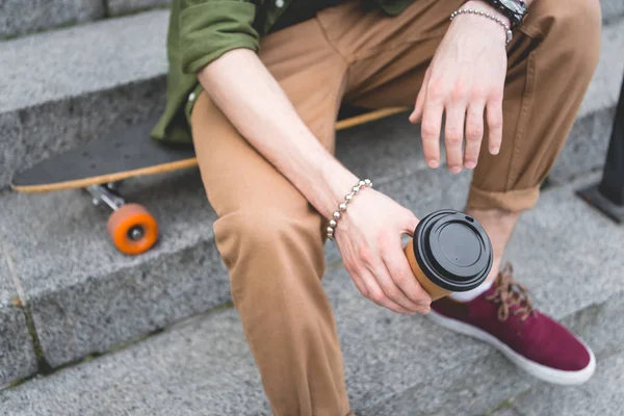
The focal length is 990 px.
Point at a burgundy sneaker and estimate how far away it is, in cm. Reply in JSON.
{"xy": [518, 331], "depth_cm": 137.1}
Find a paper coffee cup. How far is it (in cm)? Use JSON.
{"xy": [449, 253], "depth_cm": 104.2}
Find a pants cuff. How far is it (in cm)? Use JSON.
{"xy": [503, 199], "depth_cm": 132.0}
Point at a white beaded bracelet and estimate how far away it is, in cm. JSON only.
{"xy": [343, 206], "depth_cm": 110.3}
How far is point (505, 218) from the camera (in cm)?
134.6
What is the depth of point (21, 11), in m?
1.672
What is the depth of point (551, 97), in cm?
124.2
